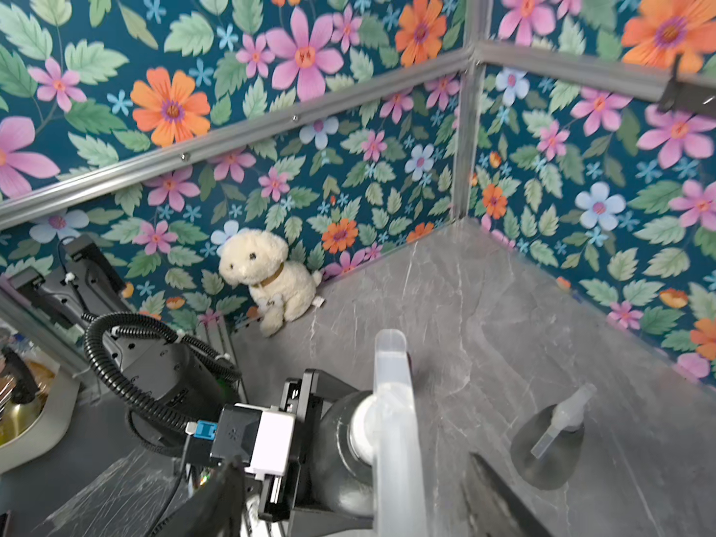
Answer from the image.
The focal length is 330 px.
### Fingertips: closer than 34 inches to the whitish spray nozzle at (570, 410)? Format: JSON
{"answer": true}

